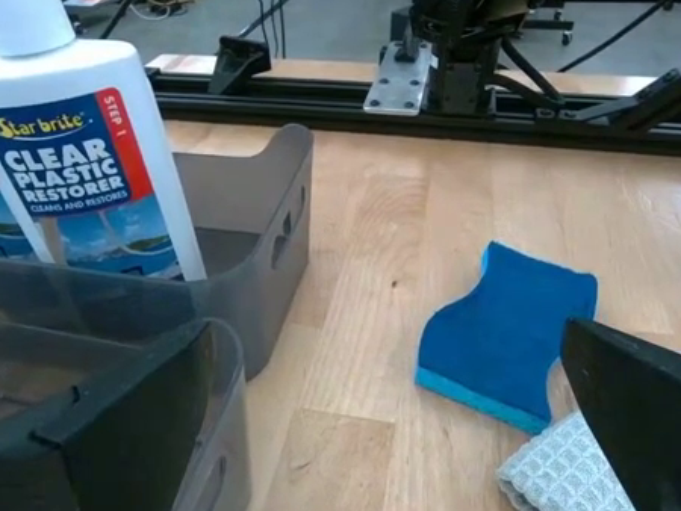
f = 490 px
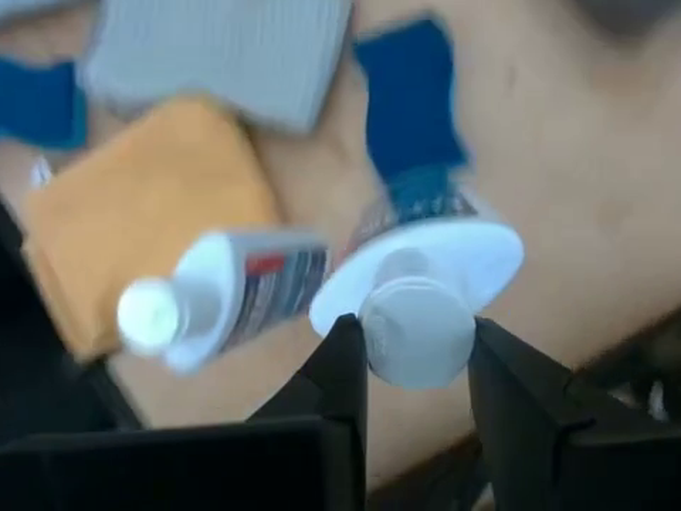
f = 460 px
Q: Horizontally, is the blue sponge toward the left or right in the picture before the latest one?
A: right
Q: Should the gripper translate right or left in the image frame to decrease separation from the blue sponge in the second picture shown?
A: left
